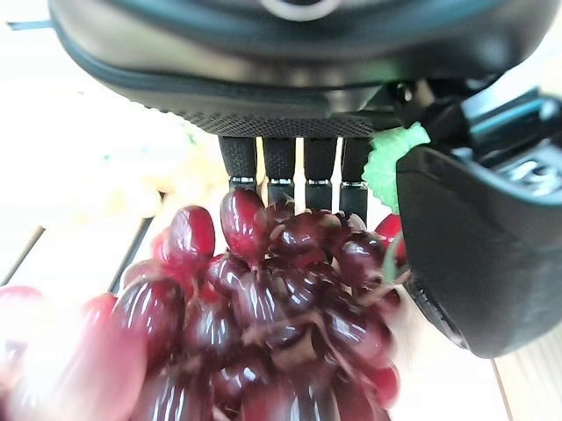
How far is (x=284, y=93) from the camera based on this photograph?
2.23 inches

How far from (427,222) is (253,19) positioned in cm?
5.6

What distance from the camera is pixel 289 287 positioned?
3.50 inches

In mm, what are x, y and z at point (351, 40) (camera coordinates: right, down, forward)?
(10, -30, 45)

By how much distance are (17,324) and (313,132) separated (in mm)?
99

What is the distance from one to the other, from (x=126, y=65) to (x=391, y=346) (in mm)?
101

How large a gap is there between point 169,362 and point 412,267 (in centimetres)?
7.2

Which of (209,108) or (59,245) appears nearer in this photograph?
(209,108)

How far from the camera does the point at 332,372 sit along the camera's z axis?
75 mm

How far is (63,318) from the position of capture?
0.067 metres

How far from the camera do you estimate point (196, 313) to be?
3.16 inches

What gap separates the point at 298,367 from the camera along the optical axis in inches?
2.88

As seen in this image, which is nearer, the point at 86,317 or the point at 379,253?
the point at 86,317

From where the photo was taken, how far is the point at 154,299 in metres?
0.072

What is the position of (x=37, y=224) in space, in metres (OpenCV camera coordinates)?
(-0.162, 0.004, 0.166)

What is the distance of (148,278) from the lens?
0.075m

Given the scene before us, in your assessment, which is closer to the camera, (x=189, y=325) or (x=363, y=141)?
(x=189, y=325)
